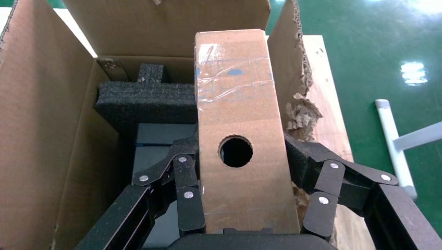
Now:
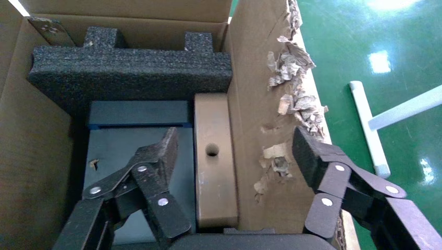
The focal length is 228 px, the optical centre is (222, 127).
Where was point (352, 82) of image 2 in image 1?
[378, 100]
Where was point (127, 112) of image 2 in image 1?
[167, 133]
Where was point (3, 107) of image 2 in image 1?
[78, 131]
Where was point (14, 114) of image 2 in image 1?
[84, 136]
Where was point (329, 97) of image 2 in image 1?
[353, 115]
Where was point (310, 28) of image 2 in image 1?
[337, 45]
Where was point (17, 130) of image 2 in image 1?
[85, 148]
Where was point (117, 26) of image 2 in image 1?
[163, 63]
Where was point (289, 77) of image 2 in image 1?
[302, 125]
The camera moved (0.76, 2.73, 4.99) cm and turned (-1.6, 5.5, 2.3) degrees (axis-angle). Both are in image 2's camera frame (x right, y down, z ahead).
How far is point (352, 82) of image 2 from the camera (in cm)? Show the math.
Match in image 1: (378, 100)
Lens distortion: small
Corrected for the turn = (378, 100) rotated by (1.6, -5.5, -2.3) degrees = (347, 90)
Shift in y = 90 - 82 = 8 px, too small to triangulate
Estimated depth ≈ 102.2 cm
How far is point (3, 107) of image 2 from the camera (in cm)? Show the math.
Match in image 1: (78, 131)
Lens distortion: small
Corrected for the turn = (78, 131) rotated by (1.6, -5.5, -2.3) degrees = (46, 131)
Shift in x = 46 - 3 = 43 px
Pixels from centre = 46 - 222 = -176 px
Depth = (focal length · move right - pixels from centre · move ahead) / shift = (228 · 0.76 - (-176) · 4.99) / 43 = (173.28 - (-878.24)) / 43 = 1051.52 / 43 = 24.5 cm
